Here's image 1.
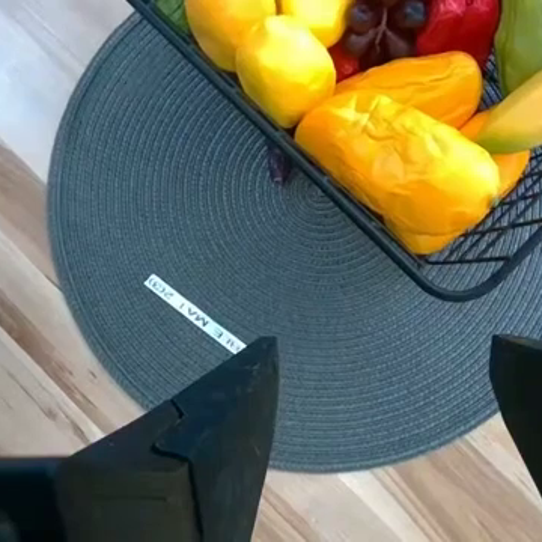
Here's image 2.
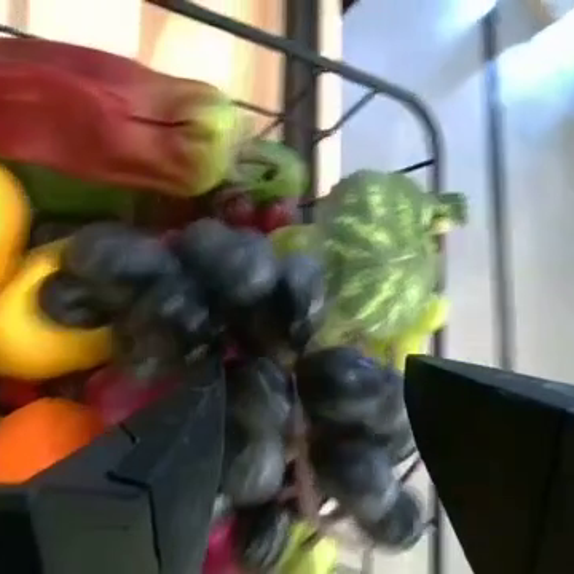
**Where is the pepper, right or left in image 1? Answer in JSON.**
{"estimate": "right"}

